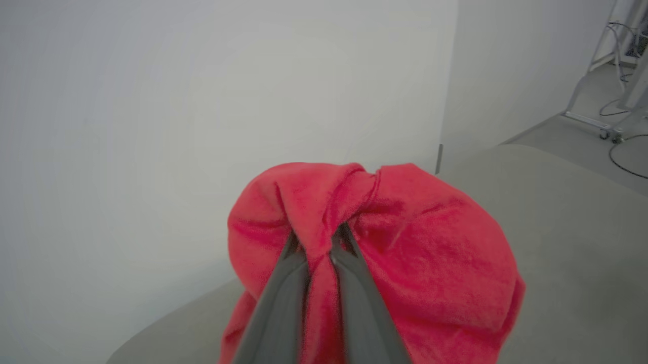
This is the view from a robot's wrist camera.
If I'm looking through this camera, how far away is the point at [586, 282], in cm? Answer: 35.6 centimeters
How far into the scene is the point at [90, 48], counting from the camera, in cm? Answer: 32.0 centimeters
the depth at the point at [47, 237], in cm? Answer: 41.8 centimeters
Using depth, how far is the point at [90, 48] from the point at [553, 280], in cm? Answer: 74.8 centimeters
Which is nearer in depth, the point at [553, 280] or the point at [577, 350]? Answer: The point at [577, 350]
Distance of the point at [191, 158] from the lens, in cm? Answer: 46.5 centimeters
